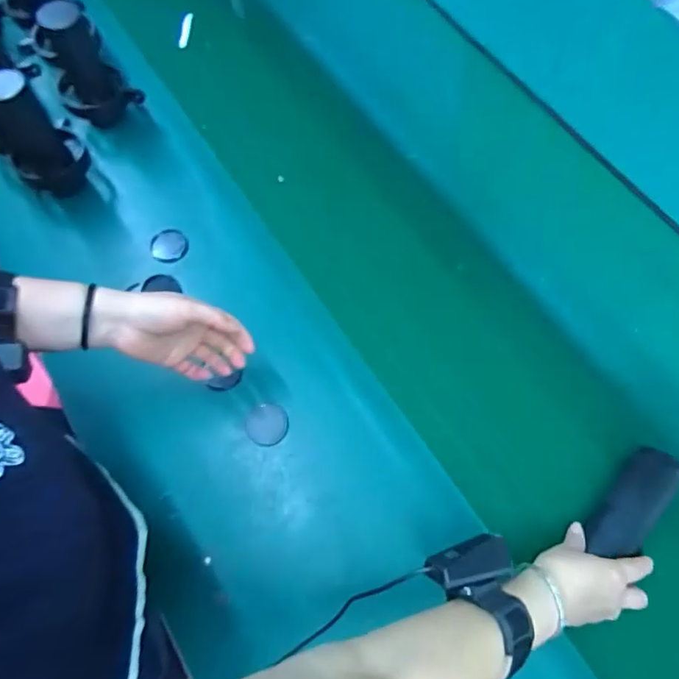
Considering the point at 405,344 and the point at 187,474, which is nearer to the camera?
the point at 187,474

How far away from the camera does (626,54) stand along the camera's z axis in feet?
3.70

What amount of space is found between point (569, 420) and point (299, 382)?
0.34 meters

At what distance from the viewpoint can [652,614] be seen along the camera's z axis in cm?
53.6

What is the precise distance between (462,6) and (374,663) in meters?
1.47

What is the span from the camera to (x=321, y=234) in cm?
73.0

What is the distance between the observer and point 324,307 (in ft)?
2.26

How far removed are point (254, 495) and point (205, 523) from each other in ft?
0.20

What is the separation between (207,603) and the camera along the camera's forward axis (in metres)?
0.53

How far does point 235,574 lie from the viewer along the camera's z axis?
545 millimetres

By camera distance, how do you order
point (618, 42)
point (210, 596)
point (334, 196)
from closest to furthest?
point (210, 596) < point (334, 196) < point (618, 42)

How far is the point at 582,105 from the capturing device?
1304mm

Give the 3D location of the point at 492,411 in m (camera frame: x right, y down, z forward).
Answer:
(0.198, 0.093, 0.644)

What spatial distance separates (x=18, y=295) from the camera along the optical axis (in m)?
0.43

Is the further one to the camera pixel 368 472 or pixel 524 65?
pixel 524 65

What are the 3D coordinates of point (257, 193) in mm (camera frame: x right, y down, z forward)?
(-127, -225, 765)

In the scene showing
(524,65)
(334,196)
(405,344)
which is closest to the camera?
(405,344)

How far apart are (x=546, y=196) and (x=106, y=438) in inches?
28.63

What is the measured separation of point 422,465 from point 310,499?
13.9 centimetres

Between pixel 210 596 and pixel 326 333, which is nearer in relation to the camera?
pixel 210 596

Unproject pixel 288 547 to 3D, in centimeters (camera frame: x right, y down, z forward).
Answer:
(-5.7, 23.3, 56.0)

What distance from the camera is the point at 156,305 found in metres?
0.47

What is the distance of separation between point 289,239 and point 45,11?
43.3cm
